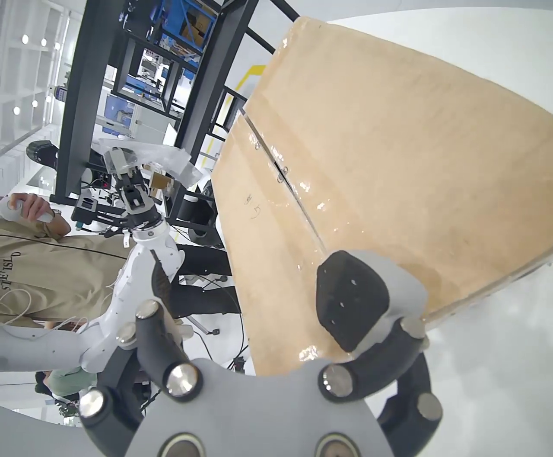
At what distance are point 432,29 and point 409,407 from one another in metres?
0.428

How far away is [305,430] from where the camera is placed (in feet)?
0.173

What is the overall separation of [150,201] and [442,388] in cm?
52.5

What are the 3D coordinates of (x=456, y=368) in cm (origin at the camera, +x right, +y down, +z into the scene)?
(19.1, 12.9, 19.6)

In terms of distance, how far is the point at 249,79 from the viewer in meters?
2.028

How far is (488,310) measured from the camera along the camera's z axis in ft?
0.607

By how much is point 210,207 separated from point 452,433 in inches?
63.95

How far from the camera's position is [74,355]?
0.474m

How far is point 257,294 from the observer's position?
21.6cm

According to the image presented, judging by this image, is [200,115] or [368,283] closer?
[368,283]

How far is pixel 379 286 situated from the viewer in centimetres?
7.7

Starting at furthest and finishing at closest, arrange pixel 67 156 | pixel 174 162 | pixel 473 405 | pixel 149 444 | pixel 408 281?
1. pixel 67 156
2. pixel 174 162
3. pixel 473 405
4. pixel 408 281
5. pixel 149 444

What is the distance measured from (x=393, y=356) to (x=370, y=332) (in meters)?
0.014

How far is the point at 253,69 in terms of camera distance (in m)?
2.006

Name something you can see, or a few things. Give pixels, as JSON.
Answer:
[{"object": "box", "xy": [389, 142]}]

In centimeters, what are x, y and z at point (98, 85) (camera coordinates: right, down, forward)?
(-54.9, -50.1, 64.7)

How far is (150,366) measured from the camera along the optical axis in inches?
2.66

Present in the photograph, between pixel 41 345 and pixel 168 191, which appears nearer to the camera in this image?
pixel 41 345
